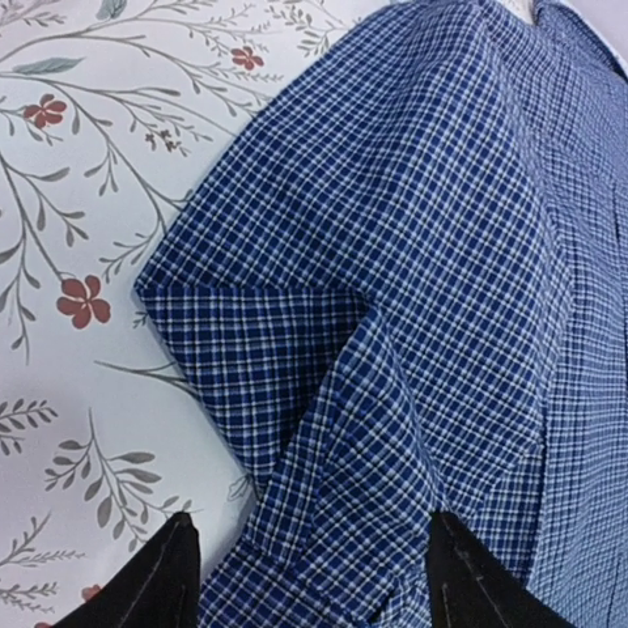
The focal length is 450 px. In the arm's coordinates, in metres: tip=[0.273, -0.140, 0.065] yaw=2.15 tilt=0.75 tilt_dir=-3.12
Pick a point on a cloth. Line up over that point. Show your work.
Cloth: at (440, 291)
Where the gripper would land: (236, 481)
Gap right in the picture ≈ 0.076 m
Gap up in the picture ≈ 0.072 m
Picture right, in the arm's axes = (cos(yaw), sin(yaw)) = (cos(2.15), sin(2.15)) = (-0.547, 0.837)
Picture up, in the arm's axes = (-sin(yaw), cos(yaw)) = (-0.837, -0.547)
Move = gap right * picture right + gap up * picture up = 0.076 * (-0.547, 0.837) + 0.072 * (-0.837, -0.547) = (-0.102, 0.024) m
New position = tip + move = (0.273, -0.140) + (-0.102, 0.024) = (0.171, -0.116) m
Length of the move = sqrt((-0.102)^2 + 0.024^2) = 0.105 m
Already lined up (within 0.02 m)? 0.105 >= 0.02, so no
